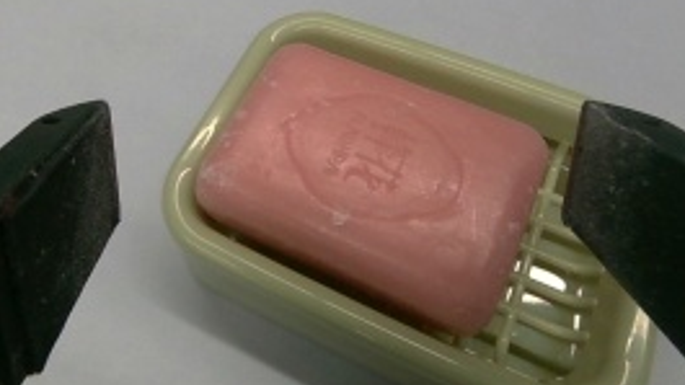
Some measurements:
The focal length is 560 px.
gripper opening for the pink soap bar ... 5.2 cm
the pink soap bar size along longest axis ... 7.5 cm
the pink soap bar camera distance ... 13.5 cm
